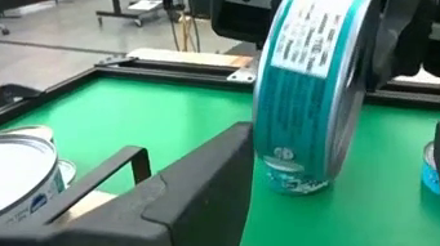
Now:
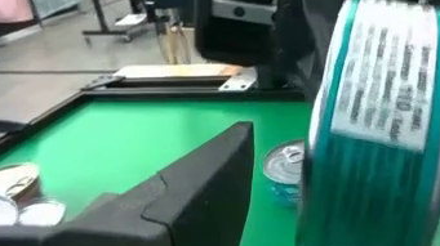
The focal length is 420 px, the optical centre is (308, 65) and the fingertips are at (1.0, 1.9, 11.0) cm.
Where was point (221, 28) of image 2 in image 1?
[231, 11]
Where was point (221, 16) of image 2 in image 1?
[232, 1]
